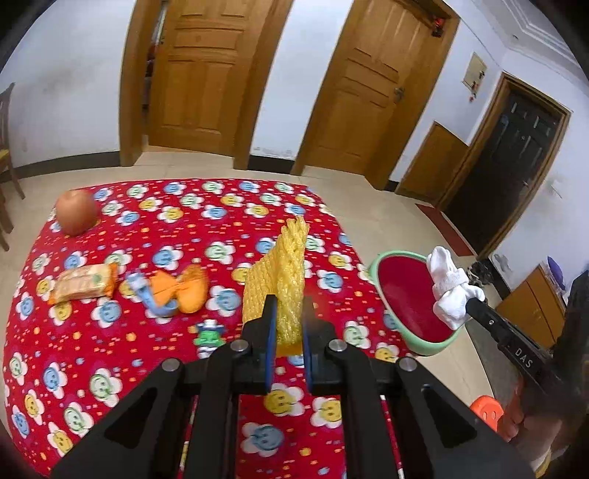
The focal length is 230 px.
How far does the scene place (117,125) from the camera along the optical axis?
3.365 ft

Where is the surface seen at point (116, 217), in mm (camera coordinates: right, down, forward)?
(-273, -41, 274)

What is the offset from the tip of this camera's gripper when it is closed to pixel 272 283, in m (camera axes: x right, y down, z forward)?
(-0.011, -0.012, 0.001)

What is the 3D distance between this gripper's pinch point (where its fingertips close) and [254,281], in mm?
34

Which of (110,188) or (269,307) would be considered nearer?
(269,307)

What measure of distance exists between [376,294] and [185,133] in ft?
5.858

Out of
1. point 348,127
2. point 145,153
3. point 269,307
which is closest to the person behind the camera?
point 269,307

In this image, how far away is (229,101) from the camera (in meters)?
1.358

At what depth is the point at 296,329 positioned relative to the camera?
106mm

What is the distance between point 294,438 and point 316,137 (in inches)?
76.16

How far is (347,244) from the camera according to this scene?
381mm

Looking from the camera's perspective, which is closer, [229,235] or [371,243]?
[229,235]

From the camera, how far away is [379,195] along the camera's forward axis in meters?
1.972

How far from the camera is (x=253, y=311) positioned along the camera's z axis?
133 mm

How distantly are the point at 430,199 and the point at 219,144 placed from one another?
2.365m

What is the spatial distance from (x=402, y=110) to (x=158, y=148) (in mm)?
2146

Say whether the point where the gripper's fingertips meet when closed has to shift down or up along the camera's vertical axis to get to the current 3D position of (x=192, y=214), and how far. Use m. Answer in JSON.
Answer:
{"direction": "up", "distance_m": 0.080}

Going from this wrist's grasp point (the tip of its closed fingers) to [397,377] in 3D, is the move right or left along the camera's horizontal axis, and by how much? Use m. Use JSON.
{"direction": "right", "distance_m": 0.034}

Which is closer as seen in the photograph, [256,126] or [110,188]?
[110,188]

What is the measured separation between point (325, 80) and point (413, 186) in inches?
59.35

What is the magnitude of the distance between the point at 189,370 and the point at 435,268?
23.4cm

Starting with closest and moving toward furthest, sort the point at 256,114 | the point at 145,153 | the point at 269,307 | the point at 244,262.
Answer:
1. the point at 269,307
2. the point at 244,262
3. the point at 256,114
4. the point at 145,153

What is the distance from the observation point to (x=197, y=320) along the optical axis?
0.709ft

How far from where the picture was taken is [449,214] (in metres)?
2.286

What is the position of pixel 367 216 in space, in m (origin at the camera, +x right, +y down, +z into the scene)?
(0.568, -0.205, 1.621)

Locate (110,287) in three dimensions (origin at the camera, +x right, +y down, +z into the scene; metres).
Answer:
(-0.201, 0.048, 0.188)

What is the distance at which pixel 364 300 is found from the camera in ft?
0.990
